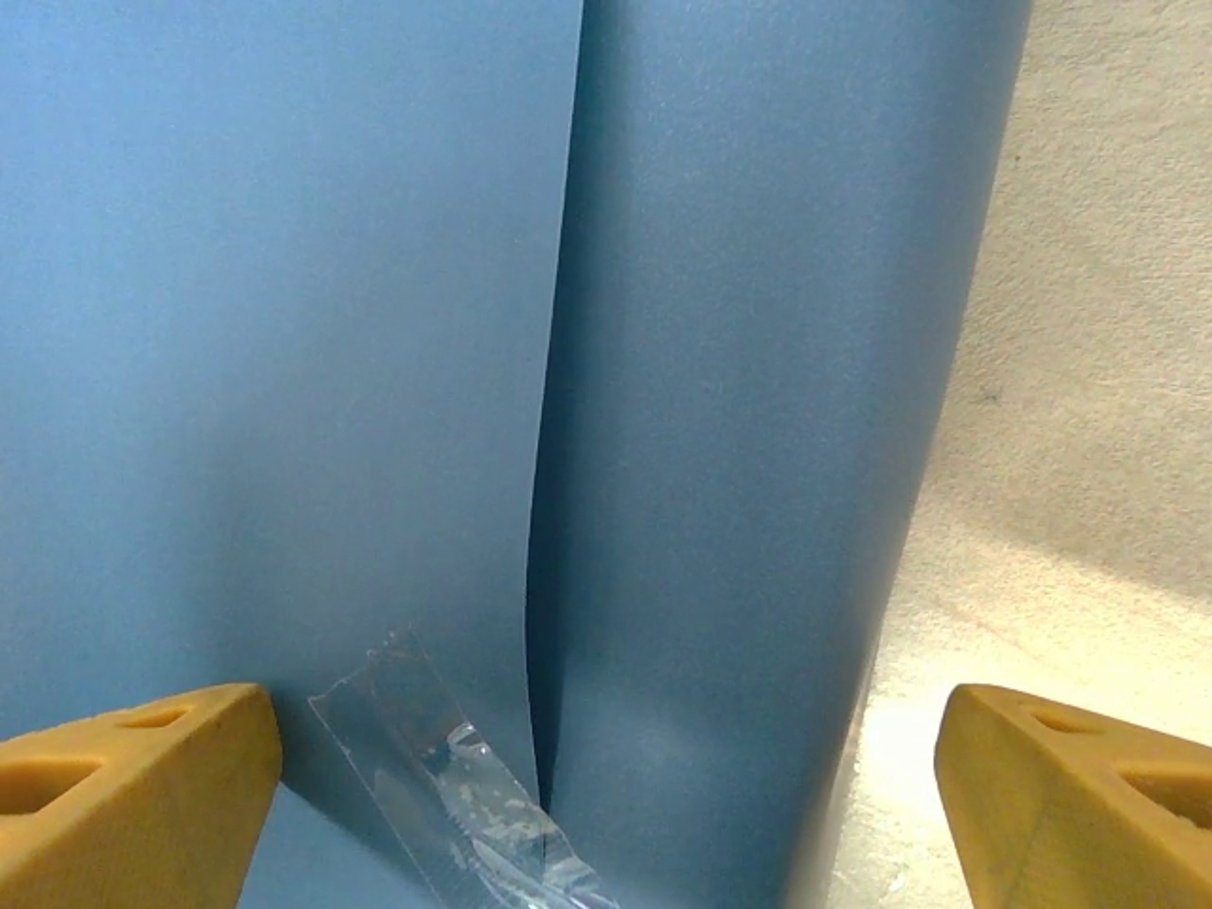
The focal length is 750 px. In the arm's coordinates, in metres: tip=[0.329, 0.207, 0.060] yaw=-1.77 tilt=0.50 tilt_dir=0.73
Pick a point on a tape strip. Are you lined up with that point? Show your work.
Tape strip: pixel (485, 847)
Spot straight below the gripper: (606, 718)
Error right in the picture ≈ -0.014 m
Error up in the picture ≈ -0.018 m
Picture right, in the arm's axes = (cos(yaw), sin(yaw)) = (cos(-1.77), sin(-1.77)) = (-0.198, -0.980)
Picture up, in the arm's axes = (-sin(yaw), cos(yaw)) = (0.980, -0.198)
Move = error right × picture right + error up × picture up = -0.014 × (-0.198, -0.980) + (-0.018) × (0.980, -0.198) = (-0.015, 0.017) m
Goal = tip + move = (0.329, 0.207) + (-0.015, 0.017) = (0.314, 0.224) m
Length of the move = √((-0.015)² + 0.017²) = 0.023 m
Lined up (within 0.02 m)? 0.023 ≥ 0.02, so no
